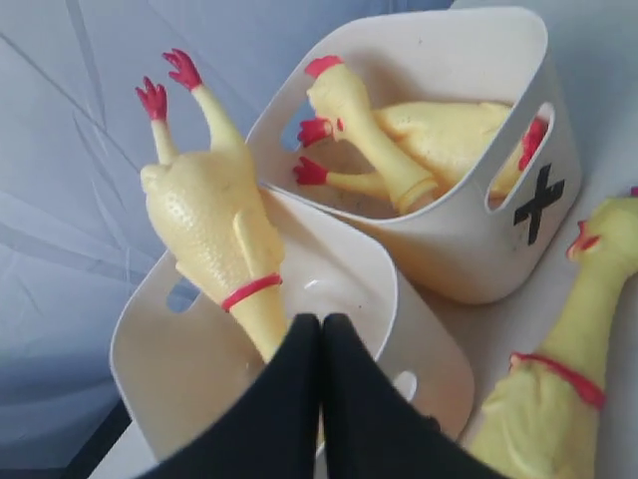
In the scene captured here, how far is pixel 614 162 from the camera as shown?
39.1 centimetres

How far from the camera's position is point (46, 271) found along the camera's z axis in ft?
1.956

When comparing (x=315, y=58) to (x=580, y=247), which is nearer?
(x=580, y=247)

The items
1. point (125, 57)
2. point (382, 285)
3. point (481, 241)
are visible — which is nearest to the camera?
point (481, 241)

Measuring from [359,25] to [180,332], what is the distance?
32.1 centimetres

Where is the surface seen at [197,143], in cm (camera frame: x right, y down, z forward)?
(-15.3, -9.5, 63.1)

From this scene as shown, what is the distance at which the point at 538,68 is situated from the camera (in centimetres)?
29.1

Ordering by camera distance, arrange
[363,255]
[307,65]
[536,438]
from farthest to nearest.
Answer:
[307,65] > [363,255] > [536,438]

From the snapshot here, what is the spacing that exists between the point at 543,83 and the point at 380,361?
192 millimetres

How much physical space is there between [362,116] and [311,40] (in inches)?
11.54

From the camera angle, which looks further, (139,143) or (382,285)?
(139,143)

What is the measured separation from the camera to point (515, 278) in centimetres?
36.2

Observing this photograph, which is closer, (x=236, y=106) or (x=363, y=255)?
(x=363, y=255)

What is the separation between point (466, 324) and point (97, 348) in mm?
532

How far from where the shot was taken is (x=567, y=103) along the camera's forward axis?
1.473 ft

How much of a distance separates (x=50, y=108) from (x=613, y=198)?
0.531 metres

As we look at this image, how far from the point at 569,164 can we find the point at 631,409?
16.6cm

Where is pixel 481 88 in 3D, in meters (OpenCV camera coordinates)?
(0.138, -0.108, 0.414)

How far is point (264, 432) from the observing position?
0.069m

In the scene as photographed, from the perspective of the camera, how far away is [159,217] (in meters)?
0.362

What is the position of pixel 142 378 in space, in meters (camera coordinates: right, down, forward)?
(-0.134, 0.123, 0.379)

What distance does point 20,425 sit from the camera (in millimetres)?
761

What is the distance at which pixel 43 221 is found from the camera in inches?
22.32
